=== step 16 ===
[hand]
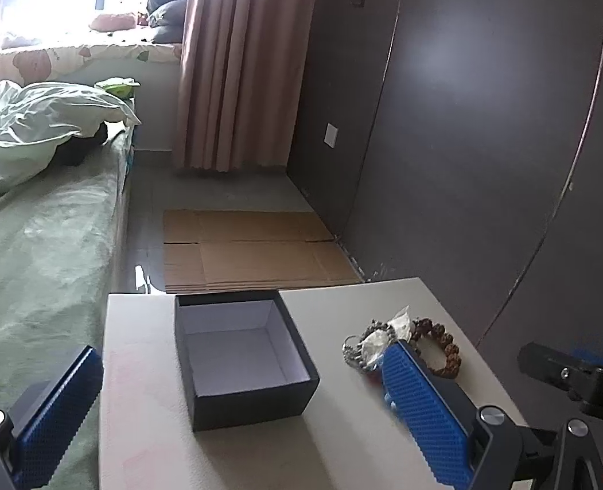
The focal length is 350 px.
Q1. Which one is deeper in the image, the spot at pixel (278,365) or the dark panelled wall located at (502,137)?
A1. The dark panelled wall located at (502,137).

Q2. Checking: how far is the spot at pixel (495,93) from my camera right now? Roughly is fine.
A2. 72 centimetres.

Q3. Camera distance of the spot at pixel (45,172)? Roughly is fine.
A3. 57 centimetres.

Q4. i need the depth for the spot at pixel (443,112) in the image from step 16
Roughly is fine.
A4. 90 centimetres.

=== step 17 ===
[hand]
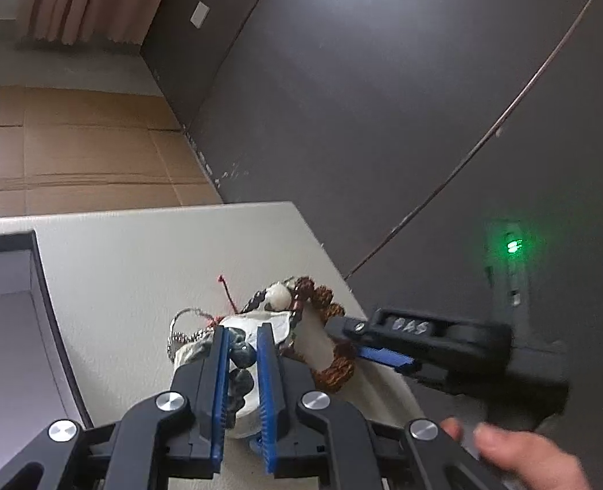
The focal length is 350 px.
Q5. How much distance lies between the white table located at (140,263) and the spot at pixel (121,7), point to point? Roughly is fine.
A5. 147 centimetres.

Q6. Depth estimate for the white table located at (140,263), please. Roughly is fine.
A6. 23 centimetres.

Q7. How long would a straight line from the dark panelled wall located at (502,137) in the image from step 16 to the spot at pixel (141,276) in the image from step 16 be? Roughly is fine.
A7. 111 centimetres.

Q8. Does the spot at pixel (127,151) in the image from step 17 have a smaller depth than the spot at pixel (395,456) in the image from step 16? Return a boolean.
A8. False

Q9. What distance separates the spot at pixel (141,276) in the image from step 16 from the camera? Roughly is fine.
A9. 104 centimetres.

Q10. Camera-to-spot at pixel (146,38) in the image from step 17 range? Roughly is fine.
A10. 133 centimetres.

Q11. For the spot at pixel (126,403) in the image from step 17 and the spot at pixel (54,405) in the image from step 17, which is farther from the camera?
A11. The spot at pixel (126,403) in the image from step 17.

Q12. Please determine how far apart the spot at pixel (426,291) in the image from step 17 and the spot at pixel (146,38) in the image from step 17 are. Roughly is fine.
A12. 157 centimetres.

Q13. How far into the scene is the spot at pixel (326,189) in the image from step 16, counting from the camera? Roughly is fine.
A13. 156 centimetres.

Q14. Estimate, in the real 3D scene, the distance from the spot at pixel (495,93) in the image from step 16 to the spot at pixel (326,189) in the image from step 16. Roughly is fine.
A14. 93 centimetres.

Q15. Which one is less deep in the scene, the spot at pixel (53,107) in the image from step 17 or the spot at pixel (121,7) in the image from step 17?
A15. The spot at pixel (53,107) in the image from step 17.

